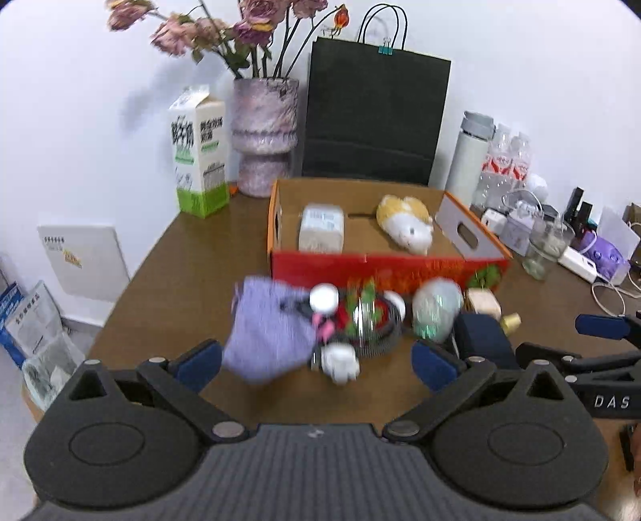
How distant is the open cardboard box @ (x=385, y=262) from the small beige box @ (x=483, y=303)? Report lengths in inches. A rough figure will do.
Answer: 6 in
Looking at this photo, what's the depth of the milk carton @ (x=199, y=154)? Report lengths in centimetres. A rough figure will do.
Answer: 43 cm
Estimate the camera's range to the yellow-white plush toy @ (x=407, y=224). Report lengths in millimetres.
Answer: 444 mm
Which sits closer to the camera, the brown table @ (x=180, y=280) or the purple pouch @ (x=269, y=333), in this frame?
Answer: the purple pouch
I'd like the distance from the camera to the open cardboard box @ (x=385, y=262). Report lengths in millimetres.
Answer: 333 mm
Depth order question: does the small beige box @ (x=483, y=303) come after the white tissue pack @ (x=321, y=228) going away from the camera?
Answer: no
